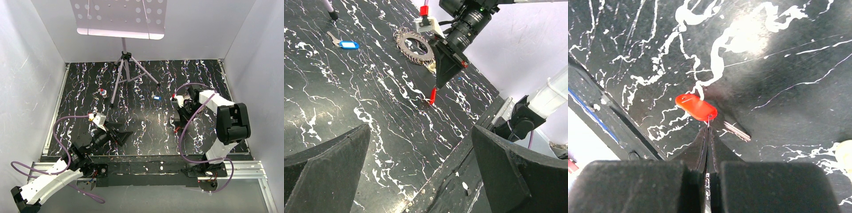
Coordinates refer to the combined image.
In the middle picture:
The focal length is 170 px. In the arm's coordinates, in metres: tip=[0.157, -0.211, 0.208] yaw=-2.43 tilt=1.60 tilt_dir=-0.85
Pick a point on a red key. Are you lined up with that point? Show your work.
Red key: at (433, 95)
Where the gripper would land if lowered straight down: (360, 189)
Offset right in the image ≈ 0.133 m
Offset up in the image ≈ 0.259 m
Image right, in the arm's axes = (cos(yaw), sin(yaw)) = (cos(-2.43), sin(-2.43)) = (-0.757, -0.653)
Image up, in the arm's axes = (-sin(yaw), cos(yaw)) = (0.653, -0.757)
Move = offset right * image right + offset up * image up = 0.133 * (-0.757, -0.653) + 0.259 * (0.653, -0.757) = (0.068, -0.283) m
Goal = tip + move = (0.157, -0.211) + (0.068, -0.283) = (0.225, -0.494) m
Distance to move = sqrt(0.068^2 + (-0.283)^2) = 0.291 m
Lined up (within 0.02 m)? 0.291 >= 0.02, so no
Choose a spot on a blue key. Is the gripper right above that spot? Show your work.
Blue key: at (348, 44)
Where the gripper would land if lowered straight down: (360, 189)
Offset right in the image ≈ -0.112 m
Offset up in the image ≈ 0.321 m
Image right, in the arm's axes = (cos(yaw), sin(yaw)) = (cos(-2.43), sin(-2.43)) = (-0.757, -0.653)
Image up, in the arm's axes = (-sin(yaw), cos(yaw)) = (0.653, -0.757)
Move = offset right * image right + offset up * image up = -0.112 * (-0.757, -0.653) + 0.321 * (0.653, -0.757) = (0.294, -0.170) m
Goal = tip + move = (0.157, -0.211) + (0.294, -0.170) = (0.451, -0.381) m
Distance to move = sqrt(0.294^2 + (-0.170)^2) = 0.340 m
Lined up (within 0.02 m)? 0.340 >= 0.02, so no
